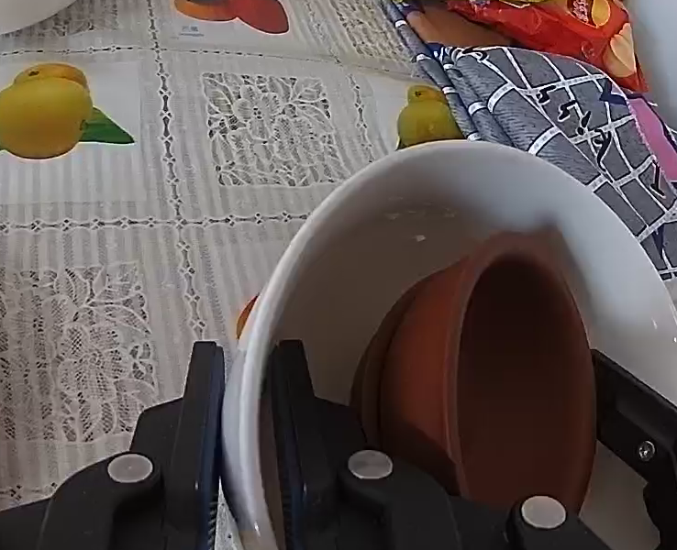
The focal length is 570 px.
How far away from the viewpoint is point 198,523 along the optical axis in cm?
7.2

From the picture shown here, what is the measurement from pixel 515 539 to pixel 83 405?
0.187 metres

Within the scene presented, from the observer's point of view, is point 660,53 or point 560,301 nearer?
point 560,301

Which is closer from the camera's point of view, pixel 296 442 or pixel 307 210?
pixel 296 442

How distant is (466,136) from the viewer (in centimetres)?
37.6

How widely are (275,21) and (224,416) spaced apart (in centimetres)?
35.2

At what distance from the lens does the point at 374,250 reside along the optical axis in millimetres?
120

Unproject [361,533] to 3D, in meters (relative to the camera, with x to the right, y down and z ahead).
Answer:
(0.004, 0.037, 0.074)

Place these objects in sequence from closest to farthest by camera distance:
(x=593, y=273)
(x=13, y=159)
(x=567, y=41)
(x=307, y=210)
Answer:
1. (x=593, y=273)
2. (x=13, y=159)
3. (x=307, y=210)
4. (x=567, y=41)

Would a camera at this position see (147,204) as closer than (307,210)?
Yes

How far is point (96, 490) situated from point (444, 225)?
3.69 inches

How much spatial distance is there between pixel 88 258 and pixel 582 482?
0.708 ft

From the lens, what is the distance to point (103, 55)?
0.291 meters

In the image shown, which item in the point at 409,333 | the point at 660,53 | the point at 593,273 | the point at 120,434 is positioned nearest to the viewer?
the point at 409,333

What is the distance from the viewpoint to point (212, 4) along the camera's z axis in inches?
14.11

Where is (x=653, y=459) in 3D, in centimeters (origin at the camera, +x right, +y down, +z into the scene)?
(7.9, 4.7, 11.9)

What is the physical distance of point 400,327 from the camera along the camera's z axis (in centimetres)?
10.7

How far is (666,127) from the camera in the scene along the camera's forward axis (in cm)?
44.6

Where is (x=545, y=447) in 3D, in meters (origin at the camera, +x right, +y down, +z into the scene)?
(0.052, 0.043, 0.130)

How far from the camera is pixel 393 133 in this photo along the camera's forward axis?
0.358 m

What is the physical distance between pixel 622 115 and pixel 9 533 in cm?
48.2

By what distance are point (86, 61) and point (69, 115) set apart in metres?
0.045

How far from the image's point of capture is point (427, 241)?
129 mm
